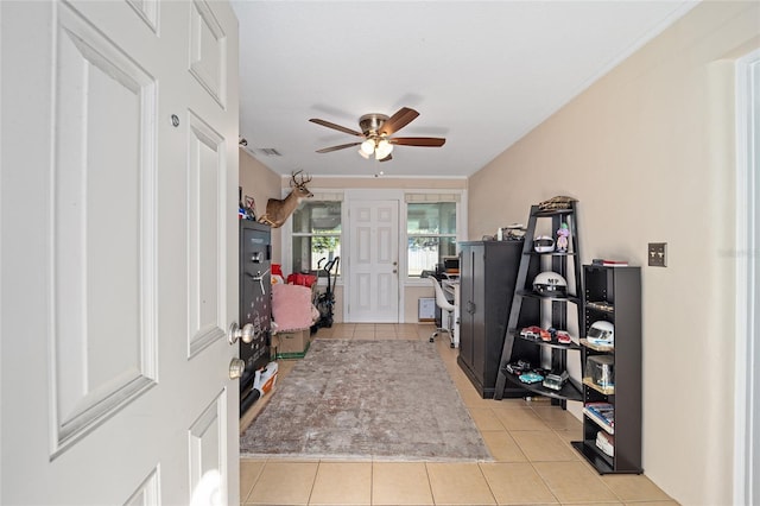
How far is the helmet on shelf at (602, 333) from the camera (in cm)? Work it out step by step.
Endpoints: (587, 333), (614, 333)
True size ≈ 16.3 cm
Size in the image = 614 - 587 = 27 px
Focal length ≈ 330 px
Depth = focal length × true size / size in the image = 330 × 16.3 / 27 = 199.2 cm
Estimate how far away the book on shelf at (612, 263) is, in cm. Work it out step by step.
Endpoints: (591, 261), (628, 263)
True size ≈ 21.6 cm
Size in the image = √((628 - 591)² + (263 - 261)²) = 37 px
Depth = focal length × true size / size in the image = 330 × 21.6 / 37 = 192.6 cm
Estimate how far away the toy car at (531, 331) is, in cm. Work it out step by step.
Endpoints: (520, 331), (542, 333)
True size ≈ 17.3 cm
Size in the image = √((542 - 520)² + (333 - 331)²) = 22 px
Depth = focal length × true size / size in the image = 330 × 17.3 / 22 = 259.5 cm
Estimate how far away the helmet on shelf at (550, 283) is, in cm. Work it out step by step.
Endpoints: (532, 283), (566, 283)
True size ≈ 26.1 cm
Size in the image = 566 - 532 = 34 px
Depth = focal length × true size / size in the image = 330 × 26.1 / 34 = 253.3 cm
